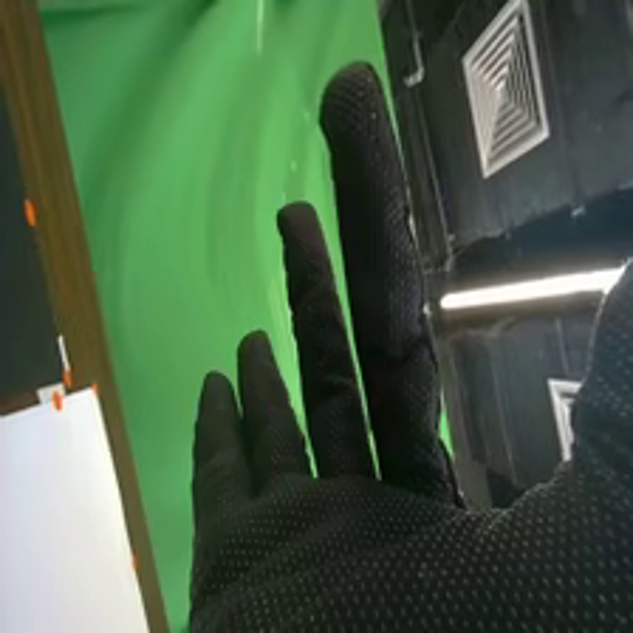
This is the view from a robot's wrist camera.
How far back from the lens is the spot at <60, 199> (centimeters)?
Somewhere near 45 cm.
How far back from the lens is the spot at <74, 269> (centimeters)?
Somewhere near 45 cm.
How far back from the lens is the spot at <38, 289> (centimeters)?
Somewhere near 37 cm.
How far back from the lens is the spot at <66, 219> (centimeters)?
Somewhere near 45 cm.
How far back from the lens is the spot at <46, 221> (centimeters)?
Somewhere near 41 cm.
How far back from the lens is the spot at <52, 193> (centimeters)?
Somewhere near 43 cm.
